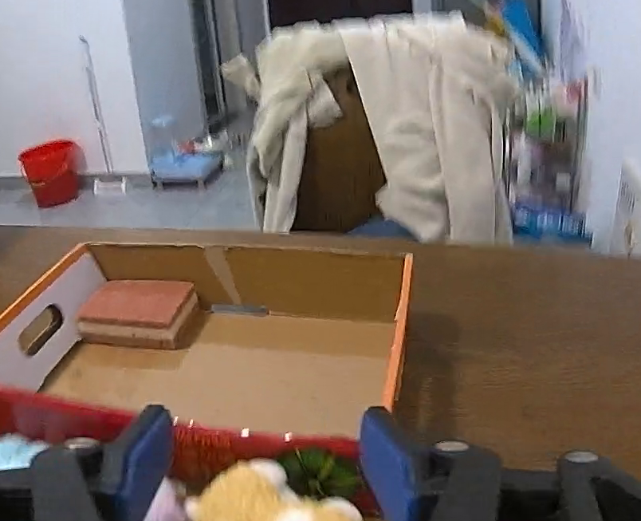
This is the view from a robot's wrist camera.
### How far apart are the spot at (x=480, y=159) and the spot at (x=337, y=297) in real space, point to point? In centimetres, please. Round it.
Around 65 cm.

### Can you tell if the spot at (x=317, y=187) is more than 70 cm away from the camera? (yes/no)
yes

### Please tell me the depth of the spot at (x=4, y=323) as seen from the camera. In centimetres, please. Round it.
Close to 45 cm.

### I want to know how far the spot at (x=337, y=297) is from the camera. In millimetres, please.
Somewhere near 544 mm.

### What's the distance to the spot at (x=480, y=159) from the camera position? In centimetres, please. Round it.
Somewhere near 108 cm.

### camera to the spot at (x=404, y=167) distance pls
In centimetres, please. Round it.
Approximately 113 cm.

